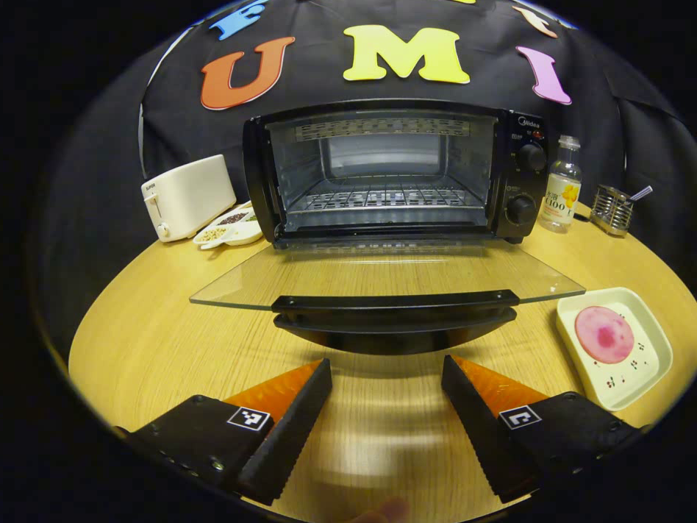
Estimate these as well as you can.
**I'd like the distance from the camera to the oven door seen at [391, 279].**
224 mm or so.

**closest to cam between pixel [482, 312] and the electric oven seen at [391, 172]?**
Pixel [482, 312] is closer.

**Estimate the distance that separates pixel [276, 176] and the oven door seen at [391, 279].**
That's roughly 180 mm.

